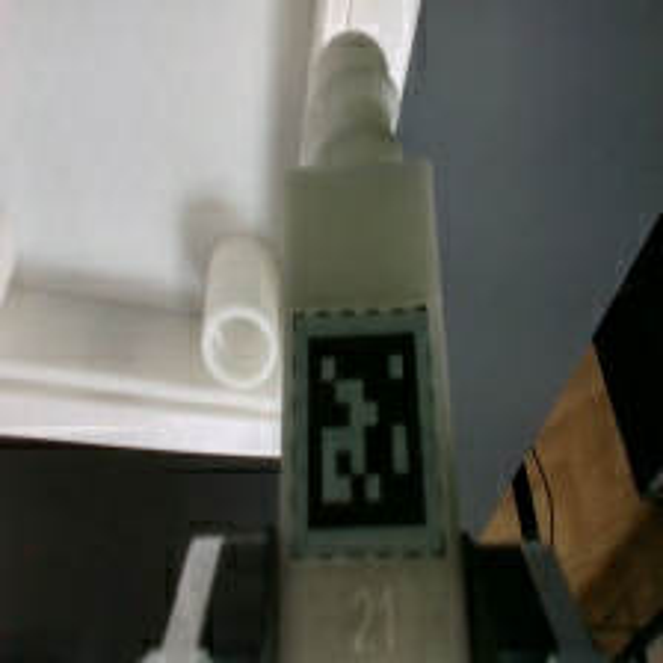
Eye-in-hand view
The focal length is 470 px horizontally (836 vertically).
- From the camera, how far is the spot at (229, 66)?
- It's about 6.9 in away.
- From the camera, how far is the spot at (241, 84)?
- It's about 7.1 in away.
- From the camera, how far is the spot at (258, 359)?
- It's about 8.3 in away.
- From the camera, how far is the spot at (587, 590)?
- It's about 89.8 in away.
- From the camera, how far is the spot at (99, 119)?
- It's about 7.2 in away.
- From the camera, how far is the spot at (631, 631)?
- It's about 98.5 in away.
